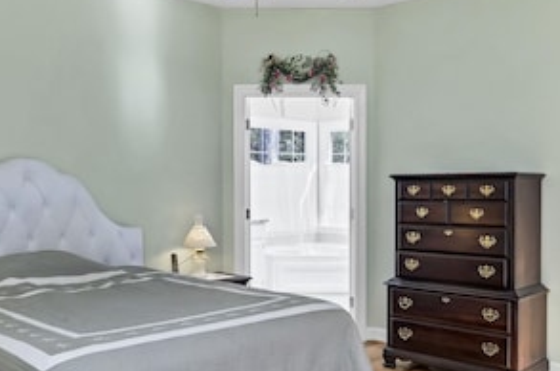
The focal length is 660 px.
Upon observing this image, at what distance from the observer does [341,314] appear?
324 cm

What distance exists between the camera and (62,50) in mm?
4542

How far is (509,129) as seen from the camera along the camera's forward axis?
15.1ft

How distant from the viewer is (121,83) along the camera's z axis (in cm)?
486

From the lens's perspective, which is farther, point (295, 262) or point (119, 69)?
point (295, 262)

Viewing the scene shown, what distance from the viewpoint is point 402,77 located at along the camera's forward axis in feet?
17.3

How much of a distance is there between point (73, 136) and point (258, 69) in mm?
1616

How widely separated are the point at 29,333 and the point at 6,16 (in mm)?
2391

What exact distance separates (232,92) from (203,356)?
3.24m

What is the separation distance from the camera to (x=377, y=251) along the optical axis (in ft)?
17.7

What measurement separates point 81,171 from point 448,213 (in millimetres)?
2511

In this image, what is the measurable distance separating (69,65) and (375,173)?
2.46 m

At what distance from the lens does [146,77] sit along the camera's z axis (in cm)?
502

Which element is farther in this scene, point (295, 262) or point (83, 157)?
point (295, 262)

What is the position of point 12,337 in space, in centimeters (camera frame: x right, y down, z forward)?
(-107, 61, 267)

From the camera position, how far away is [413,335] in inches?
178

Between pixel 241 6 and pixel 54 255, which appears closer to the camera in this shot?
pixel 54 255

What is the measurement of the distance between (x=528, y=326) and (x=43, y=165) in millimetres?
3286

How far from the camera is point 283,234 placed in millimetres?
7199

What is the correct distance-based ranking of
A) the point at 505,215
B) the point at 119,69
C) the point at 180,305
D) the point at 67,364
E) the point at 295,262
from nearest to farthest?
the point at 67,364, the point at 180,305, the point at 505,215, the point at 119,69, the point at 295,262

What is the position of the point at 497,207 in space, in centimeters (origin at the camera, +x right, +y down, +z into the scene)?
(137, 14, 412)

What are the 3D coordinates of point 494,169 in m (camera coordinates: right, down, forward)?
(1.53, -0.11, 4.69)

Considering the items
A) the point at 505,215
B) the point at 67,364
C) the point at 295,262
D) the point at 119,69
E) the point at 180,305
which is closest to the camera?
the point at 67,364
